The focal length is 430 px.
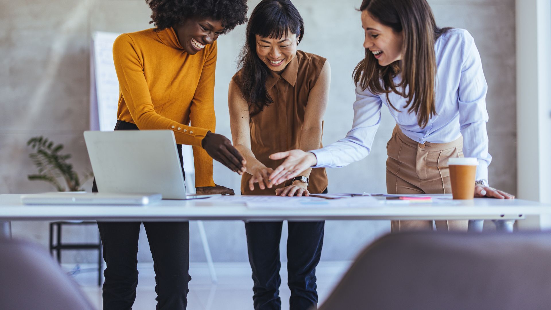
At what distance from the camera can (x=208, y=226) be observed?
3443mm

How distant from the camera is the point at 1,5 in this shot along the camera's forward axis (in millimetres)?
3383

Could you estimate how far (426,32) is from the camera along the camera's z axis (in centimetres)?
146

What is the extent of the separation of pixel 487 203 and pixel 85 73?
10.6 ft

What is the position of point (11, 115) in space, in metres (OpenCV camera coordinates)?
(-2.11, -0.31, 3.39)

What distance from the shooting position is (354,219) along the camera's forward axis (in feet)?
3.11

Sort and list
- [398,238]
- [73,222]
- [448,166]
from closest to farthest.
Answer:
[398,238] < [448,166] < [73,222]

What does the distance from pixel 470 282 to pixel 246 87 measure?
1443 mm

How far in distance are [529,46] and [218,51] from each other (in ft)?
7.99

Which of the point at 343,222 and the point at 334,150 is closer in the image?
the point at 334,150

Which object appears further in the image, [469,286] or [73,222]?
[73,222]

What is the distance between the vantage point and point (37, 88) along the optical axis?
341cm

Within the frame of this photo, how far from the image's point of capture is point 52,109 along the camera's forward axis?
3416 mm

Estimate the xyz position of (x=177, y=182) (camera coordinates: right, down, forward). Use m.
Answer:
(-0.28, 0.08, 1.20)

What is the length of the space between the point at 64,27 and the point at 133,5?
58cm

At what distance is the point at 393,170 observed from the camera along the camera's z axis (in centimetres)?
168

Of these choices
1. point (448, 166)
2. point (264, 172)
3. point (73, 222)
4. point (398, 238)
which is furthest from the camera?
point (73, 222)

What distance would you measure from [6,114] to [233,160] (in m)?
2.91

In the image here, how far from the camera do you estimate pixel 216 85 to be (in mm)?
3500

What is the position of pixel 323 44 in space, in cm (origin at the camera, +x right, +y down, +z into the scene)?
(40, -91, 351)

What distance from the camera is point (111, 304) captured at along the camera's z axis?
1.44 meters

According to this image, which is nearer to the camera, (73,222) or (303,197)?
(303,197)

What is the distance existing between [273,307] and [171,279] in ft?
1.44
